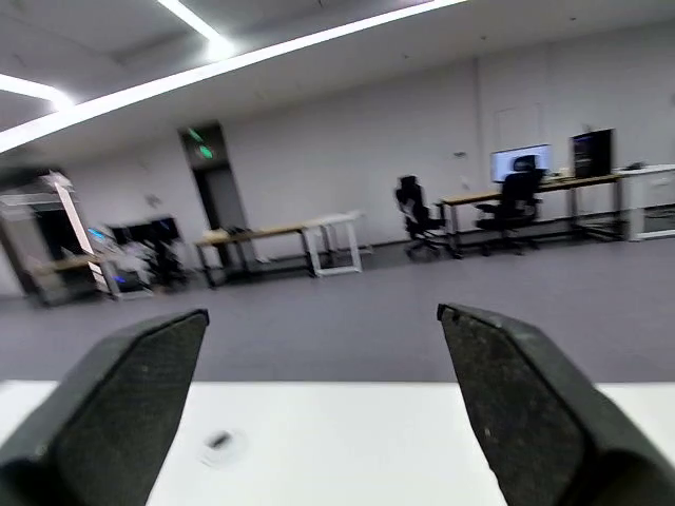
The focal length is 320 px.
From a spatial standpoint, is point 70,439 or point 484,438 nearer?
point 70,439

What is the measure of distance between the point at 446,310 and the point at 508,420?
0.035 m

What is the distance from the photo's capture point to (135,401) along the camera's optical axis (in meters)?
0.066

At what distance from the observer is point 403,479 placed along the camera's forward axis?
282mm

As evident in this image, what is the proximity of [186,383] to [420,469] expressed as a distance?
0.896 feet

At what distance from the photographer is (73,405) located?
0.176 feet

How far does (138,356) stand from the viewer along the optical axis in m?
0.068

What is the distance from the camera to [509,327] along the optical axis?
0.231 ft

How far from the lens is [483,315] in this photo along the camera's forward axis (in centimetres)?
7.8

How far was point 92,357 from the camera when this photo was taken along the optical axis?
64mm

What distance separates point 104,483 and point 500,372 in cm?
8.0

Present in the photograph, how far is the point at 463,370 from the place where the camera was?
0.086m

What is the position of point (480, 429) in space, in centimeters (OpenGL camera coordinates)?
(3.5, -3.6, -7.7)

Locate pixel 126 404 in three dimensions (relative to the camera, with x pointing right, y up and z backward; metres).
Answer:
(-0.041, -0.025, -0.064)

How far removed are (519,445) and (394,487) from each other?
25.9 cm

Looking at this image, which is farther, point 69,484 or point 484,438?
point 484,438

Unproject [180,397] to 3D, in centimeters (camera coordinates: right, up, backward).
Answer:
(-4.0, -3.1, -8.3)

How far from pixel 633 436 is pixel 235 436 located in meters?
0.381

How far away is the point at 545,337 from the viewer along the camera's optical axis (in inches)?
2.65
